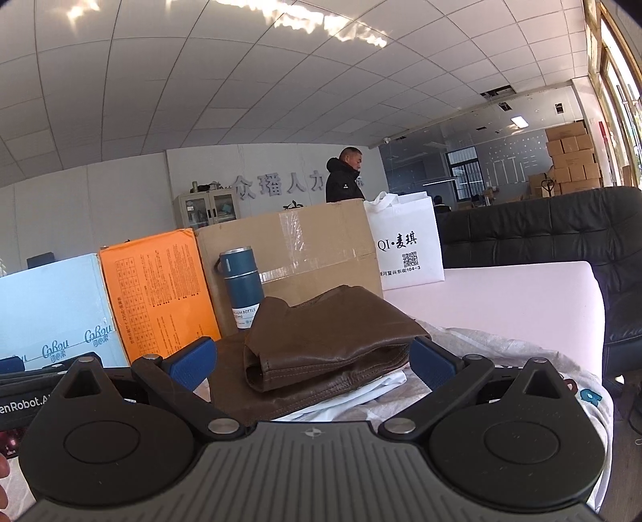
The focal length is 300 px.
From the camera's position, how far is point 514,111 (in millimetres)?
4010

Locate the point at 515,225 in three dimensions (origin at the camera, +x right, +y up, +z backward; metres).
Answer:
(1.170, 0.236, -1.411)

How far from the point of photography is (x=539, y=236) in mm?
1268

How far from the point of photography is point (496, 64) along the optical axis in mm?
2590

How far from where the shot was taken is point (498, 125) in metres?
4.74

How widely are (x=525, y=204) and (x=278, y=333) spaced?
166.5 cm

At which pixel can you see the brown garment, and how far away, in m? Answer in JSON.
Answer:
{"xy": [321, 341], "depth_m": 0.307}

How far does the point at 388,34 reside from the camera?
83.18 inches

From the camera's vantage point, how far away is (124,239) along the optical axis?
3433 millimetres

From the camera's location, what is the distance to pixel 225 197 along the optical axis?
13.114 ft

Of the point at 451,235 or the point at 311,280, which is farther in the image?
the point at 451,235

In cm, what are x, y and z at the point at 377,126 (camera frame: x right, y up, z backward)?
(120.8, 252.5, -487.9)

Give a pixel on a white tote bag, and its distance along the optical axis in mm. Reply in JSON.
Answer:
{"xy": [409, 240], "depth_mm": 819}

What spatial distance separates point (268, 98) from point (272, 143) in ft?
5.40

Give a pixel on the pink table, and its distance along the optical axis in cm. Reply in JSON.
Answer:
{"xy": [522, 297], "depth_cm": 51.7}

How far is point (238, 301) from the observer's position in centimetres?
53.3

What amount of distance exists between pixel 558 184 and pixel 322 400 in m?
4.01

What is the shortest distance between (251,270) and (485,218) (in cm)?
160.7

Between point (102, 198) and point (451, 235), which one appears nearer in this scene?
point (451, 235)

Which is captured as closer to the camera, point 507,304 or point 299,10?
point 507,304
